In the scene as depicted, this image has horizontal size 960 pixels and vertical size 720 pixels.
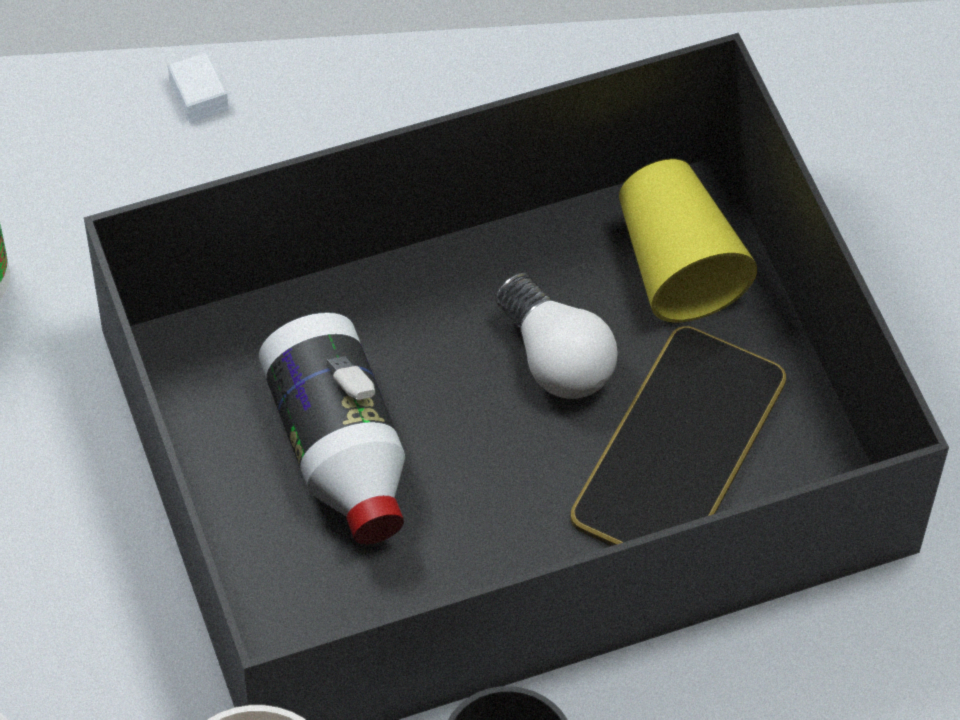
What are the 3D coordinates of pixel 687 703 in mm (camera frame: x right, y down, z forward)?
(116, 191, 1739)

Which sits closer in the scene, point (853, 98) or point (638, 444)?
point (638, 444)

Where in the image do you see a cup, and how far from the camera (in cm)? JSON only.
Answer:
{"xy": [683, 243], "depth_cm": 182.2}

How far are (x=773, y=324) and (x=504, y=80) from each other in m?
0.24

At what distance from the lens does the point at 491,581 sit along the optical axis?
1.77 metres

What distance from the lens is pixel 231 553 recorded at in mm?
1782

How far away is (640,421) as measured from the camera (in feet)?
5.98

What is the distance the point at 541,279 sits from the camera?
74.17 inches

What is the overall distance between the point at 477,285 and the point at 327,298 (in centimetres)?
9.1

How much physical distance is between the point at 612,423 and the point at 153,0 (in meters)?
1.24

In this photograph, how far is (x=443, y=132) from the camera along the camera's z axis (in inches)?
71.24

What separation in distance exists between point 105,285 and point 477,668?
299 millimetres

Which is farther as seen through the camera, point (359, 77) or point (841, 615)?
point (359, 77)

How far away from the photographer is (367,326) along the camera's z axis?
1.86 metres

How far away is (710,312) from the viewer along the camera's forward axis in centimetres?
186.9

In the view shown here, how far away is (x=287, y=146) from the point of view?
1.94 metres

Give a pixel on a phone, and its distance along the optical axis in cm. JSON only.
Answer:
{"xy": [679, 439], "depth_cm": 181.7}

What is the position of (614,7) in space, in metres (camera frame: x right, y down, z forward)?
(0.127, -0.333, 2.947)

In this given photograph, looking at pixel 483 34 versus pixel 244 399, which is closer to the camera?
pixel 244 399
